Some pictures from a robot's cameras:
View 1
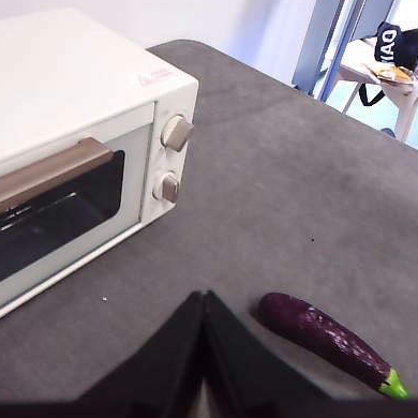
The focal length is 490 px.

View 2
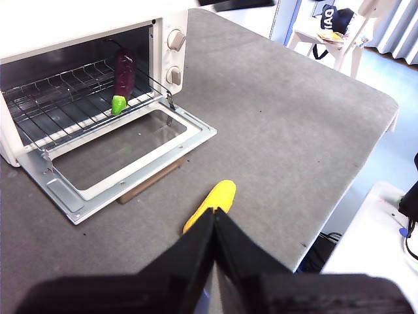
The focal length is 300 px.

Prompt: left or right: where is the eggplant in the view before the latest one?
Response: right

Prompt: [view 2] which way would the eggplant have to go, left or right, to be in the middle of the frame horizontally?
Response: right

